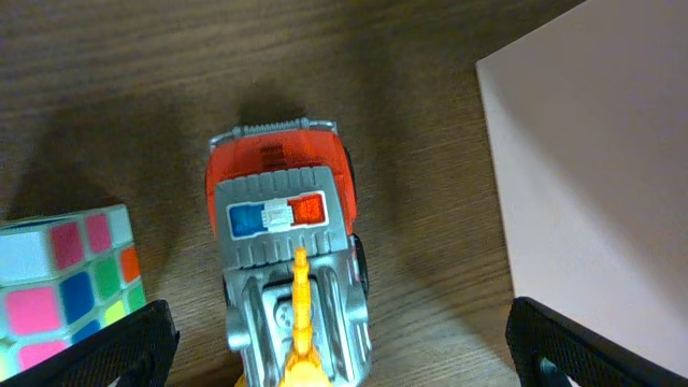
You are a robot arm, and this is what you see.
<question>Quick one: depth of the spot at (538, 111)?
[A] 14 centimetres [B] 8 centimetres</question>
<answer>[A]</answer>
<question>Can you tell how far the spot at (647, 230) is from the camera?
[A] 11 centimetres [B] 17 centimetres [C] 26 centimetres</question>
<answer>[A]</answer>
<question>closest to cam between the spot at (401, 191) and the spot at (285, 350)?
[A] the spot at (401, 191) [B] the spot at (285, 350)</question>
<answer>[B]</answer>
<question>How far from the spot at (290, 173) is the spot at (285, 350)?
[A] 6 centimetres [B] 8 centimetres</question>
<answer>[A]</answer>
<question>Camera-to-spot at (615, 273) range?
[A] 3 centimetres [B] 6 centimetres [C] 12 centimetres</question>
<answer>[C]</answer>
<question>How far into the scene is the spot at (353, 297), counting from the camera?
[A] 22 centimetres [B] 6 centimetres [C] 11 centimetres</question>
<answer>[C]</answer>
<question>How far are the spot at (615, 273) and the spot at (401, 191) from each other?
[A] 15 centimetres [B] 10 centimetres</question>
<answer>[B]</answer>
